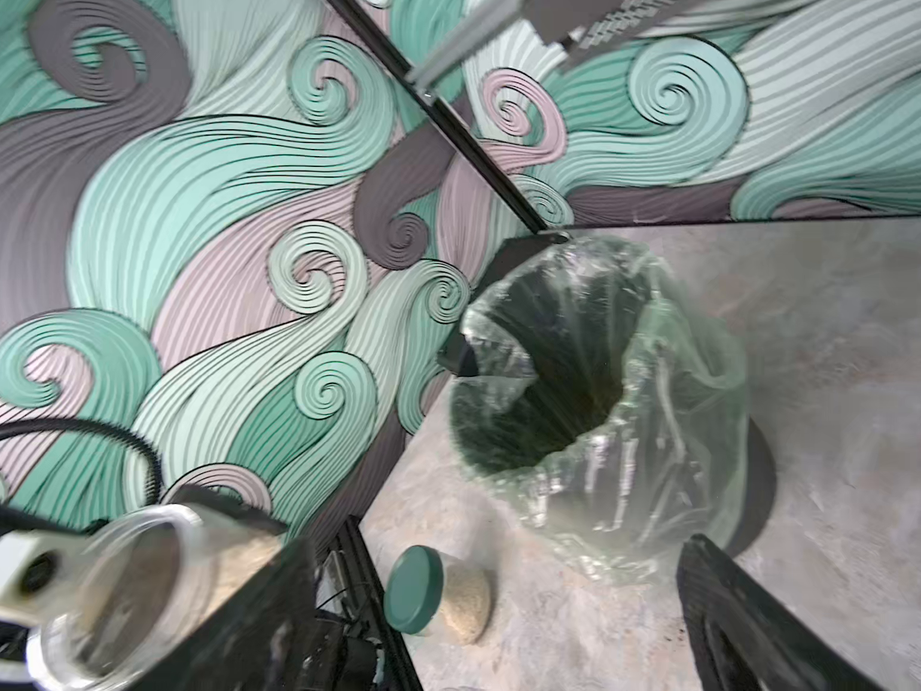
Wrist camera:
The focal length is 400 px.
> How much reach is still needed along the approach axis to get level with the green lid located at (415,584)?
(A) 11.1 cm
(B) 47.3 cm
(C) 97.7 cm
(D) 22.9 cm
D
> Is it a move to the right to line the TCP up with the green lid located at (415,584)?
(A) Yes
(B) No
B
